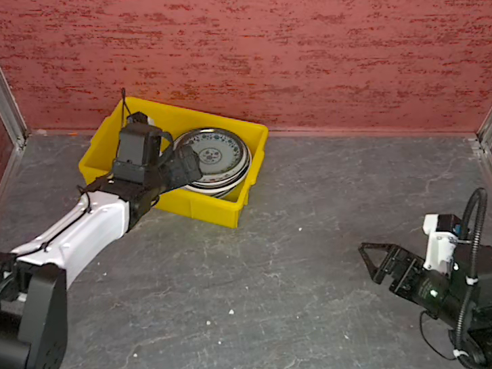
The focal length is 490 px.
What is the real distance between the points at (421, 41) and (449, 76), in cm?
13.5
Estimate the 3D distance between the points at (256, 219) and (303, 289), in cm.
19.2
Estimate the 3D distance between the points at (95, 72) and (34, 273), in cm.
74.4
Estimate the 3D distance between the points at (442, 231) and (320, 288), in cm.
30.5
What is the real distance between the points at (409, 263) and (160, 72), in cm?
70.0
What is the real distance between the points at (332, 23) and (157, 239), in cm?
58.8
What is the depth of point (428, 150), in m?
1.233
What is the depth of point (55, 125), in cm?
128.4
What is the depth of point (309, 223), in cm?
108.3
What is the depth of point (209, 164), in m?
1.093
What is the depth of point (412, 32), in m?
1.058
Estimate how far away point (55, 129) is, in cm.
128.7
